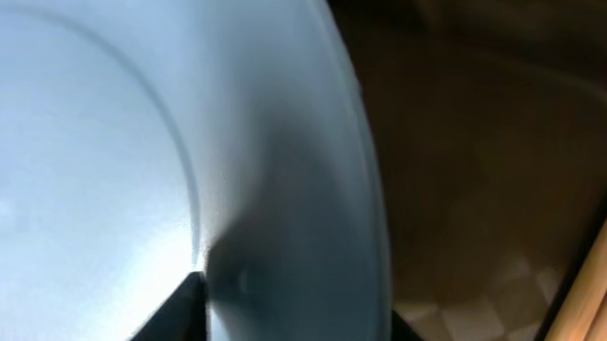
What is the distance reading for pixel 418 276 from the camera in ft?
0.33

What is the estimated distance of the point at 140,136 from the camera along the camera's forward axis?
0.09m

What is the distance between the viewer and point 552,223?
0.10m

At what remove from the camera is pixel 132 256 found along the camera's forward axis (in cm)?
9.9

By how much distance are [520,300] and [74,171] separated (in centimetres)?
12.3

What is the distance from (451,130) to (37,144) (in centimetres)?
10.9

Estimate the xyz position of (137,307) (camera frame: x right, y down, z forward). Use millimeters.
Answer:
(-47, 38, 102)

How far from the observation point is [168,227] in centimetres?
9.7

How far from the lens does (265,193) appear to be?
3.25 inches

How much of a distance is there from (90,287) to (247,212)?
0.182 ft

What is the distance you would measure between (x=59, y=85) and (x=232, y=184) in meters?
0.05

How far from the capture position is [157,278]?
100mm

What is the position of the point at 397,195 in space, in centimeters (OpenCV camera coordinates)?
(2.4, 0.6, 9.8)

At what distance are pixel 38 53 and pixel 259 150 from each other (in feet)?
0.21

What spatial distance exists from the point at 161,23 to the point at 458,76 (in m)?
0.07

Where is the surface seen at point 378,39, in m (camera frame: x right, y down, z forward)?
(0.018, -0.032, 0.093)

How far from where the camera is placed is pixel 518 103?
93mm

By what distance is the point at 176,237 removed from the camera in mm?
97
